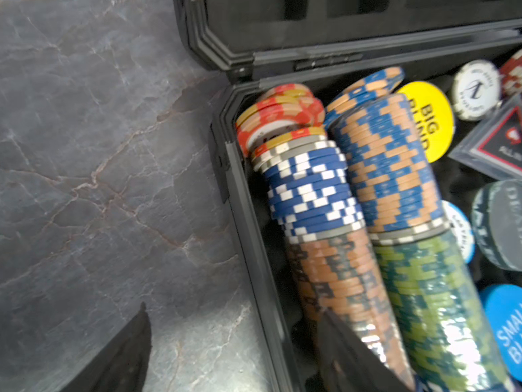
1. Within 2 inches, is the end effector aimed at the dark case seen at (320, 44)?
no
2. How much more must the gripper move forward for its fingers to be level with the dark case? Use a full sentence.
Projected onto the approach axis, the distance from the fingertips to the dark case comes to 3.1 inches.
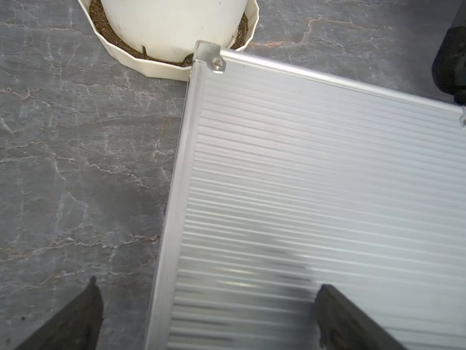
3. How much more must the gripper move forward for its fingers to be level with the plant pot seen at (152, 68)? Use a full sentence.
Projected onto the approach axis, the distance from the fingertips to the plant pot seen at (152, 68) comes to 5.5 inches.
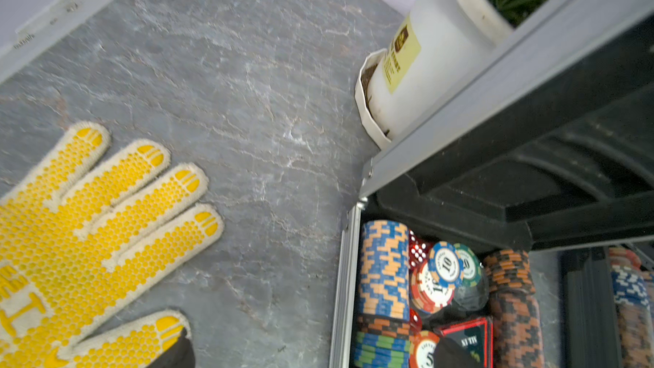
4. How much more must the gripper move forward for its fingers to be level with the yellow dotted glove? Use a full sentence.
Projected onto the approach axis, the distance from the fingertips to the yellow dotted glove comes to 3.0 inches.
